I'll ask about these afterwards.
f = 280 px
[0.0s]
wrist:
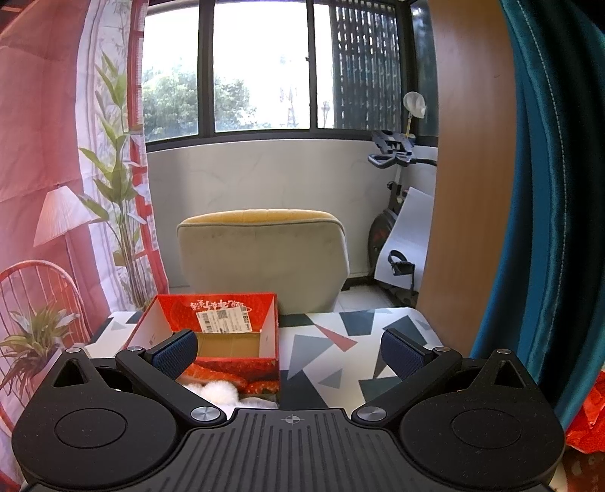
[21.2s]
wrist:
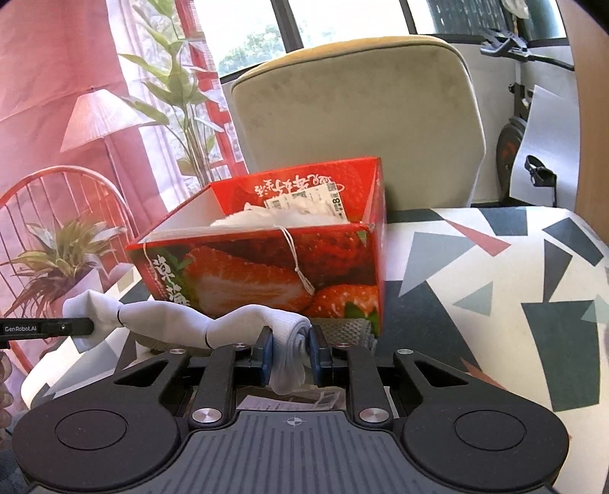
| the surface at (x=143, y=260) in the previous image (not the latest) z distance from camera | 98 centimetres. |
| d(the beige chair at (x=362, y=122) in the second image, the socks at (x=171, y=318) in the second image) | 39 centimetres. |
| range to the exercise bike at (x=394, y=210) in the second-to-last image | 157 centimetres. |
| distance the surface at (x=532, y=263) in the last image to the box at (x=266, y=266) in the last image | 35 centimetres. |
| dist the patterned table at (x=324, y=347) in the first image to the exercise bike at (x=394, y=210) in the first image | 117 centimetres. |
